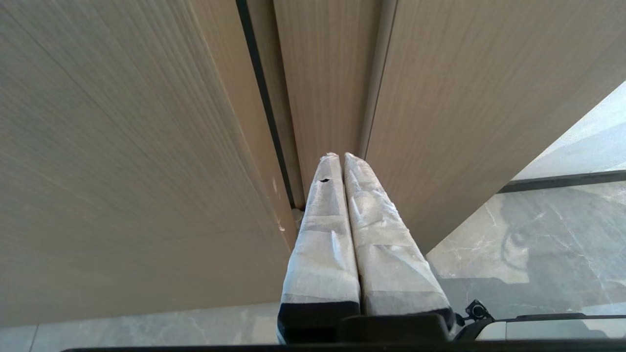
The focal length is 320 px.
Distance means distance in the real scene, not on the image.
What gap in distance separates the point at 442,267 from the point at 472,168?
0.46 m

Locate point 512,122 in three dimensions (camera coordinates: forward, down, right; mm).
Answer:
(254, -47, 159)

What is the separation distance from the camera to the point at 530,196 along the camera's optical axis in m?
0.78

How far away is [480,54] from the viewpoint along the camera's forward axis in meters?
0.19

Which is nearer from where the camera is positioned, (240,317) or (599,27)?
(599,27)

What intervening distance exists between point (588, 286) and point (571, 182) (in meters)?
0.26

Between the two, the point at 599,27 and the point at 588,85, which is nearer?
the point at 599,27

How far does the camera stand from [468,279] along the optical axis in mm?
695

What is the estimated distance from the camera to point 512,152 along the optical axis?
30.0 centimetres

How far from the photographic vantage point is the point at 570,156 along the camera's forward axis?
2.263 ft

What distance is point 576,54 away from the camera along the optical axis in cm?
19.5

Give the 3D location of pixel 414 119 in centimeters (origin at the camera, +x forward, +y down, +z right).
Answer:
(23.9, -4.6, 7.5)

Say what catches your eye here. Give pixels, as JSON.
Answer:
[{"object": "wooden panels", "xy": [122, 147]}]

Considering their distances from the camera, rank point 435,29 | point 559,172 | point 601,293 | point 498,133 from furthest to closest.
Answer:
point 559,172
point 601,293
point 498,133
point 435,29

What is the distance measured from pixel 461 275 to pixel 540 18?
2.106 ft

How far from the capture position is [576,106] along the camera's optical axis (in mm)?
244

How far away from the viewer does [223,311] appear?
2.345 feet

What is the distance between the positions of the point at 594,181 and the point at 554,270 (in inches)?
10.86
